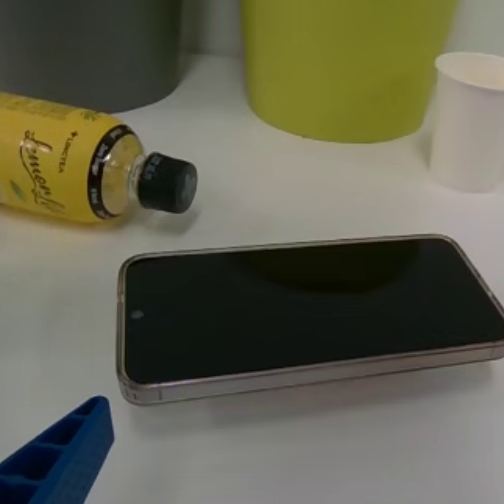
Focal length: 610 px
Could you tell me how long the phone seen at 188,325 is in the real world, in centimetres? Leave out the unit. 16.2
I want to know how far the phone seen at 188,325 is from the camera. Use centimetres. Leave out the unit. 24.2
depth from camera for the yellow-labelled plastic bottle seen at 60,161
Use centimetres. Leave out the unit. 32.0
